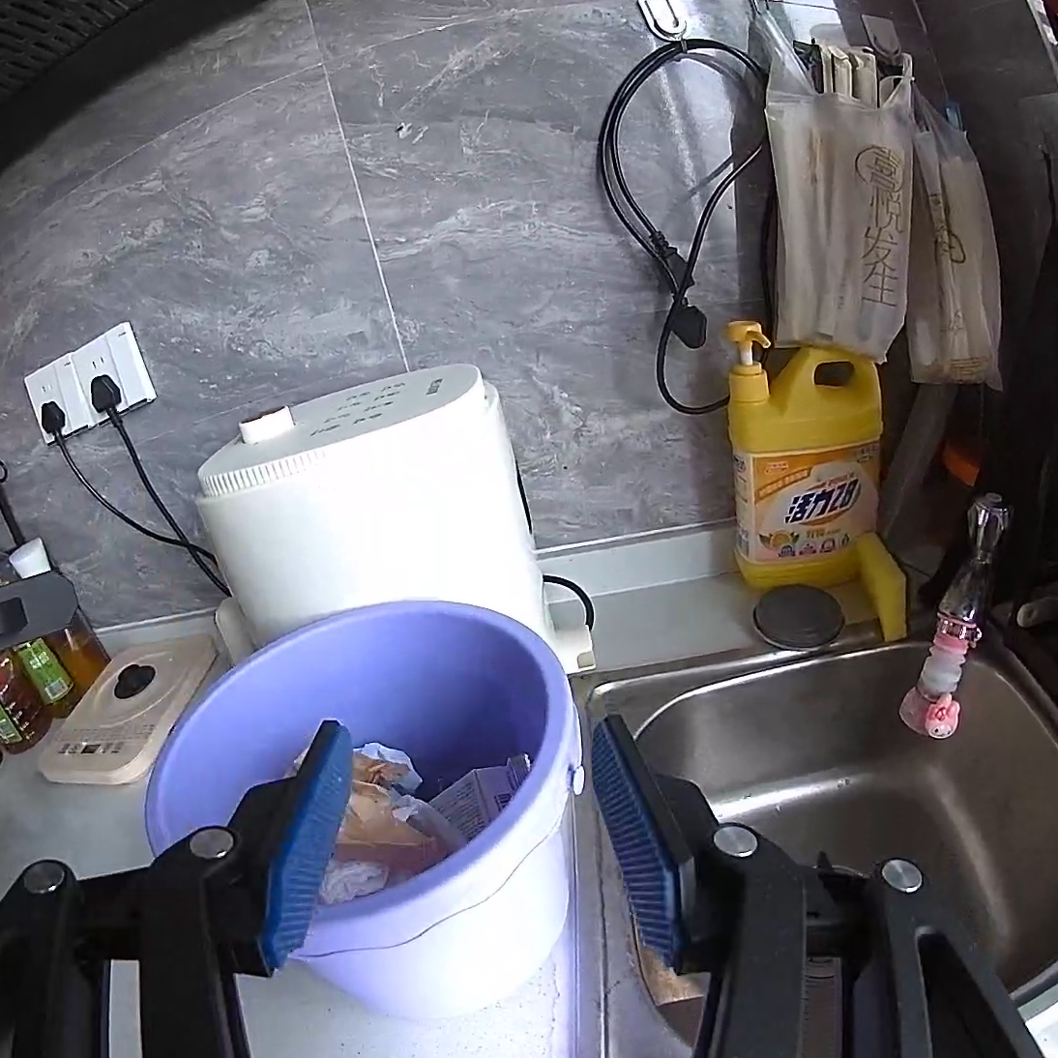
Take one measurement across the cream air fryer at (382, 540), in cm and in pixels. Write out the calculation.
Real span ≈ 19.0 cm
Endpoints: (221, 568), (524, 516)
Span in pixels = √((524 − 221)² + (568 − 516)²) = 307 px
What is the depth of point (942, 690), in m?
0.285
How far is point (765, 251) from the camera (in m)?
0.407
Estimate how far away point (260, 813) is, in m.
0.084
